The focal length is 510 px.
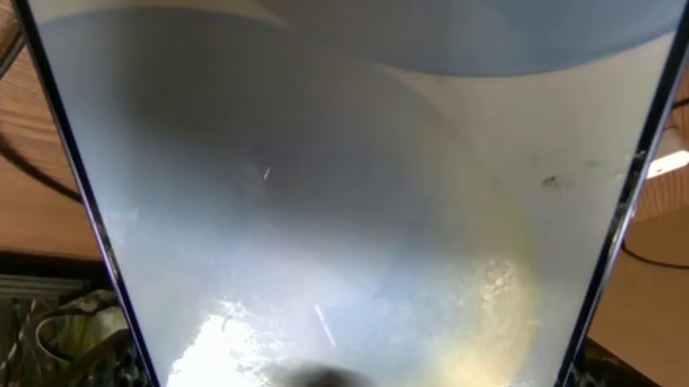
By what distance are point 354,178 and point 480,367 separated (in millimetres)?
41

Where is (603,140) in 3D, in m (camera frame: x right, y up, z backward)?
(0.032, 0.007, -0.063)

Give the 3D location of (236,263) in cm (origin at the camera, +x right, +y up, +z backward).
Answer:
(-1.6, -1.0, -7.8)

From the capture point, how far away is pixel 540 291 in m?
0.076

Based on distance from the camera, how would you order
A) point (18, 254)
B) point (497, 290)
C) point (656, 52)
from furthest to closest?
1. point (18, 254)
2. point (497, 290)
3. point (656, 52)

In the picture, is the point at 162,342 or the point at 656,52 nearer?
the point at 656,52

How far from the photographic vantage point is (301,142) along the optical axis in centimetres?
6.7

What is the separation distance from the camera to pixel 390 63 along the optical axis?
60mm

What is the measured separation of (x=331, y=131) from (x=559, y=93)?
0.093ft

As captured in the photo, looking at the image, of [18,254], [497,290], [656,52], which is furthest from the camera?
[18,254]

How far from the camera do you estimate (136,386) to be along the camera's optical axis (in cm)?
8.9

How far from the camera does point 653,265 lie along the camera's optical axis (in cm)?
79.5

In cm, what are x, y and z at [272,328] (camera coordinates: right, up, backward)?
(-1.2, -2.2, -8.4)

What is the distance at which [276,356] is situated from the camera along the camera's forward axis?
88 mm

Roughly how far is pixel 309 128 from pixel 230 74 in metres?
0.012

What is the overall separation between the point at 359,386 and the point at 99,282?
0.447m

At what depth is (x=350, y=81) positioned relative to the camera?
0.062 m

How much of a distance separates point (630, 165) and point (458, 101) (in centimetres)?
2.4

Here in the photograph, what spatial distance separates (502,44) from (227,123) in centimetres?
3.5

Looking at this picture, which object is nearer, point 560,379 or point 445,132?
point 445,132

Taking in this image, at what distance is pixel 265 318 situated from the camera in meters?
0.084

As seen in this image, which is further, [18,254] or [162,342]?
[18,254]

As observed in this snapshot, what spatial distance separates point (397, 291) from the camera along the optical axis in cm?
7.9
